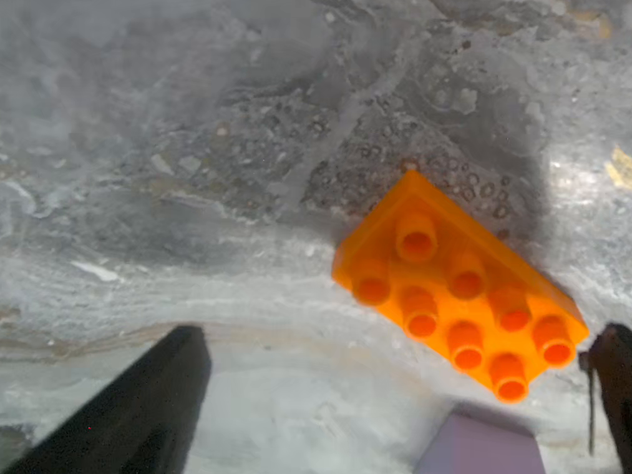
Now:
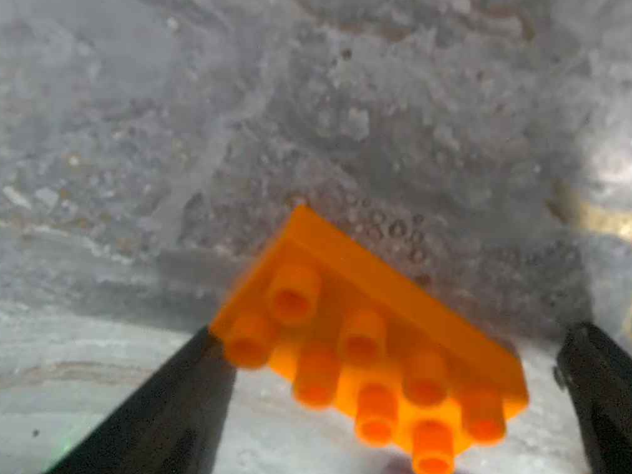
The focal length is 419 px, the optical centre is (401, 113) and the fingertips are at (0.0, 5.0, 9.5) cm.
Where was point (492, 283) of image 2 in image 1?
[558, 235]
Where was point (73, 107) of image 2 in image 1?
[231, 85]
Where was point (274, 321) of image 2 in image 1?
[398, 261]
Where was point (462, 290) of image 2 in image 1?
[533, 242]
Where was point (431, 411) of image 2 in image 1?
[514, 338]
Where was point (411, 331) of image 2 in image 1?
[501, 271]
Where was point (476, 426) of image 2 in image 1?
[549, 351]
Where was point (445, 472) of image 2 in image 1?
[521, 396]
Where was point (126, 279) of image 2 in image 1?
[246, 239]
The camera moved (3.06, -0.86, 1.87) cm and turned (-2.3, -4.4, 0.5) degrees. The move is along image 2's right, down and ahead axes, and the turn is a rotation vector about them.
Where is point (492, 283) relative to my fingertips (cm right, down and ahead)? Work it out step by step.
In image 1: (558, 235)
Lens distortion: small
Corrected for the turn = (558, 235) rotated by (2.3, 4.4, -0.5) degrees = (595, 219)
Parallax in x = 595 - 492 = 103 px
Pixels from centre = 595 - 401 = 194 px
Depth = (focal length · move right - pixels from centre · move ahead) / parallax = (419 · 3.06 - 194 · 1.87) / 103 = (1282.14 - 362.78) / 103 = 919.36 / 103 = 8.9 cm
Right of the camera ≈ 1.9 cm
Down from the camera ≈ 3.4 cm
From the fingertips = (right, down, depth) - fingertips = (1.9, 3.4, 8.9) - (0.0, 5.0, 9.5) = (1.9, -1.6, -0.6) cm
Would the fingertips close on that exact spot? maybe
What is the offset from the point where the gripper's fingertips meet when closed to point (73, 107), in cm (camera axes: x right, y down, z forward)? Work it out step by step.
In image 1: (231, 85)
Lens distortion: small
Corrected for the turn = (231, 85) rotated by (2.3, 4.4, -0.5) degrees = (267, 70)
Parallax in x = 267 - 73 = 194 px
Pixels from centre = 267 - 401 = -134 px
Depth = (focal length · move right - pixels from centre · move ahead) / parallax = (419 · 3.06 - (-134) · 1.87) / 194 = (1282.14 - (-250.58)) / 194 = 1532.72 / 194 = 7.9 cm
Right of the camera = (x - centre x) · depth / focal length = (73 - 401) · 7.9 / 419 = -6.2 cm
Down from the camera = (y - centre y) · depth / focal length = (107 - 113) · 7.9 / 419 = -0.1 cm
From the fingertips = (right, down, depth) - fingertips = (-6.2, -0.1, 7.9) - (0.0, 5.0, 9.5) = (-6.2, -5.1, -1.6) cm
Would the fingertips close on that exact spot? no
